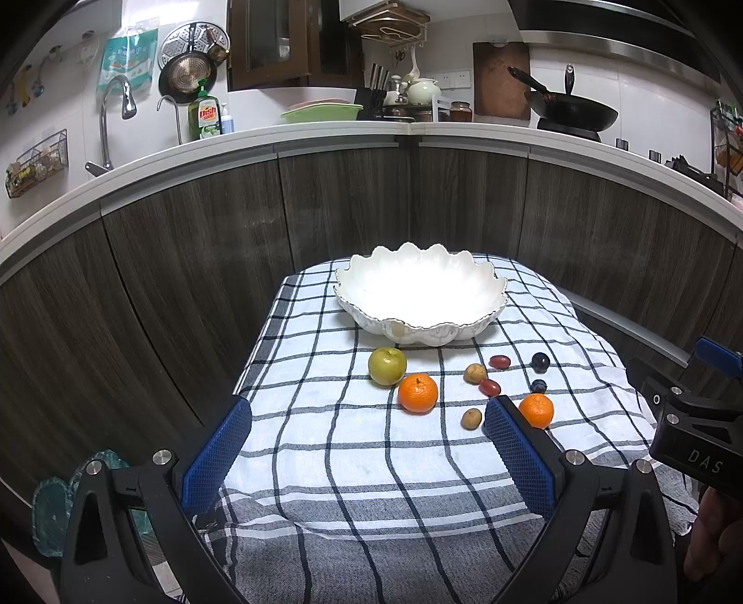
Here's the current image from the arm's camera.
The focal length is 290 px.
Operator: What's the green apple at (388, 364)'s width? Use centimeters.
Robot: Just about 4.6 centimetres.
